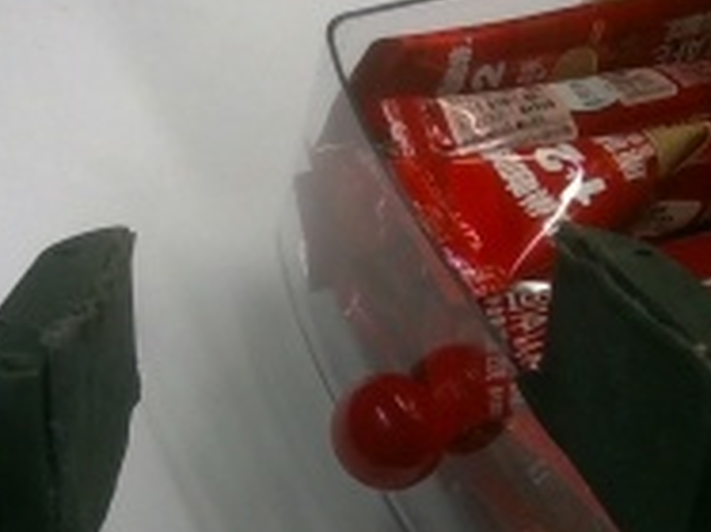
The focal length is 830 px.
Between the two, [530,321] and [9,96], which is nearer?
[530,321]

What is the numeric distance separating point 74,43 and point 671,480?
7.72 inches

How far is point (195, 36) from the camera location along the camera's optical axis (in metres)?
0.242

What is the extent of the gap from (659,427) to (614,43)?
0.361 ft

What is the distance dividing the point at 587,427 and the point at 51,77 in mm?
173

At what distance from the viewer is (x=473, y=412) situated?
0.347ft

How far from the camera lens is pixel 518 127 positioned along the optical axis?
0.154 meters

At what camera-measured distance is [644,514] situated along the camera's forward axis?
8.2 centimetres

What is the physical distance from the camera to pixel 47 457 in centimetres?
6.9

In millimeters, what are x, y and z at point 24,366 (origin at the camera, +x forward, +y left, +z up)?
(68, 28, -9)

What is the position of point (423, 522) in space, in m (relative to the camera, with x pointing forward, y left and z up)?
(0.160, -0.012, -0.048)

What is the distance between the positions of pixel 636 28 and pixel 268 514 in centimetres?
12.1

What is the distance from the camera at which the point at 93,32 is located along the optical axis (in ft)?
0.744

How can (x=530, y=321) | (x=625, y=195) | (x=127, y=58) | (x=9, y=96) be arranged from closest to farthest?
(x=530, y=321) → (x=625, y=195) → (x=9, y=96) → (x=127, y=58)

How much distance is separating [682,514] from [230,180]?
15.4cm

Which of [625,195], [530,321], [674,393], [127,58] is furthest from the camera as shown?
[127,58]

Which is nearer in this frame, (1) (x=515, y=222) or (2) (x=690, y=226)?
(1) (x=515, y=222)

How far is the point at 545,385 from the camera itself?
0.324 ft

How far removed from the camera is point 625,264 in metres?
0.091

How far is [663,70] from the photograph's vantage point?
0.172 m

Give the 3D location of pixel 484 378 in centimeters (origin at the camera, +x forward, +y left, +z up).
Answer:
(10.6, -1.6, -1.4)
